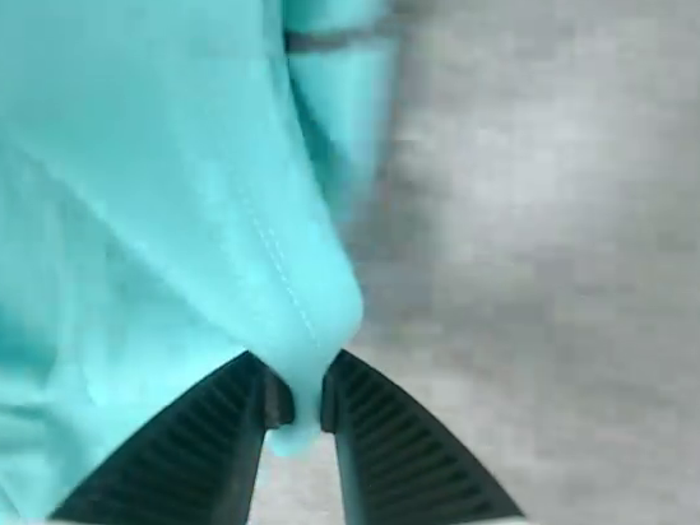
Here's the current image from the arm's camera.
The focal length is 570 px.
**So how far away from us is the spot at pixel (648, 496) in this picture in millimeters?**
187 mm

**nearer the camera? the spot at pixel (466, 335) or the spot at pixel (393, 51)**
the spot at pixel (393, 51)

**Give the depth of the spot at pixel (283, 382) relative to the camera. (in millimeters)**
125 mm

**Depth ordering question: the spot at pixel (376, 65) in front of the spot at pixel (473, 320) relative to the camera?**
yes

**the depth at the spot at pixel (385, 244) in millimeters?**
145 mm

